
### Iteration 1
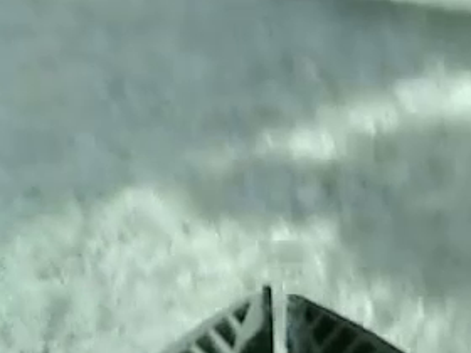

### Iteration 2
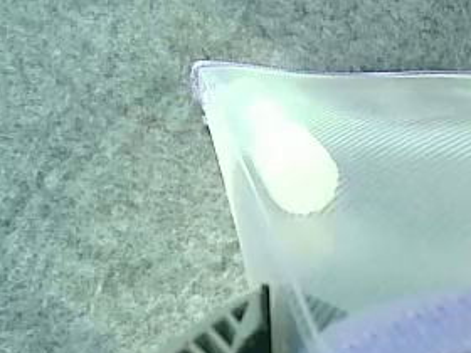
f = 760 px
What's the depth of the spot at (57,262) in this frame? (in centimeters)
27.2
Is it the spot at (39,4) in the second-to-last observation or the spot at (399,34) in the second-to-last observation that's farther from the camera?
spot at (39,4) in the second-to-last observation
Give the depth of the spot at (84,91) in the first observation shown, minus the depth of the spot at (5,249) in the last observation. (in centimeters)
4.4
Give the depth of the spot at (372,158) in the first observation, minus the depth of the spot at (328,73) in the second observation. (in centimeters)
-4.7
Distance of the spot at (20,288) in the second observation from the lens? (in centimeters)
26.9
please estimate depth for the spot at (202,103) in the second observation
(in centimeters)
28.7
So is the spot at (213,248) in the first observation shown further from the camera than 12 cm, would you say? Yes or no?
yes
